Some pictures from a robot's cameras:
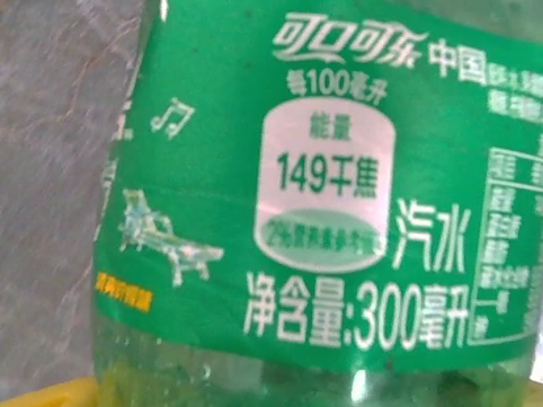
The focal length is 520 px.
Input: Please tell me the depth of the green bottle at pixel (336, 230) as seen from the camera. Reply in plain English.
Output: It's 5.8 cm away.
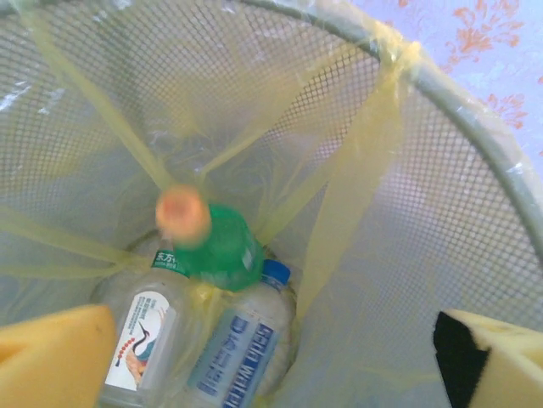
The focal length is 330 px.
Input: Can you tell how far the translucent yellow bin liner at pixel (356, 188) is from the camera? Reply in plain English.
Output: It's roughly 19.8 cm from the lens.
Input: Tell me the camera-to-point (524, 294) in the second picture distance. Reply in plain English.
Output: I'd estimate 13.1 cm.
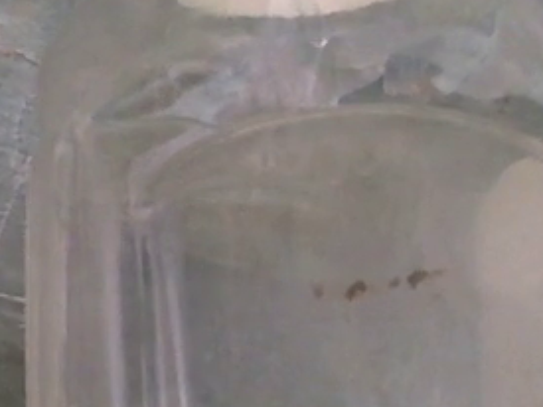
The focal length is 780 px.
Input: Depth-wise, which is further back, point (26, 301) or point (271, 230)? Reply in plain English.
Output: The more distant is point (26, 301).
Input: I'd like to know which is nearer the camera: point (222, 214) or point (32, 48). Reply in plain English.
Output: Closer: point (222, 214)
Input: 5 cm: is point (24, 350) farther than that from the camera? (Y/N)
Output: Y
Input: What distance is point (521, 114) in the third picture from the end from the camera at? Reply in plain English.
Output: 6.4 cm from the camera.
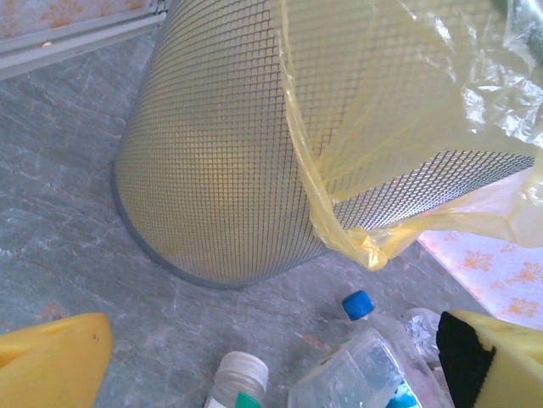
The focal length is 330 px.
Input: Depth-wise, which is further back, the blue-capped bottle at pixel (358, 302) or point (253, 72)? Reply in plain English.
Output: The blue-capped bottle at pixel (358, 302) is more distant.
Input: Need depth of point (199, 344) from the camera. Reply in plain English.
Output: The camera is 27.8 cm from point (199, 344).
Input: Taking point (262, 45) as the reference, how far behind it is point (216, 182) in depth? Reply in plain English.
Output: I'd say 6.4 cm.
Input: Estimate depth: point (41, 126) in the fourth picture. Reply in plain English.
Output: That's 28.5 cm.
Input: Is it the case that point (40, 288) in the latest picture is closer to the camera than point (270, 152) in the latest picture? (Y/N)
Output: N
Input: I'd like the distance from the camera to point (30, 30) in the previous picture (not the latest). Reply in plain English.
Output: Looks like 11.3 cm.
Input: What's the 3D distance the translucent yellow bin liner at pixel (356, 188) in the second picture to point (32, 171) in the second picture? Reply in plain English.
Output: Estimated: 17.5 cm.
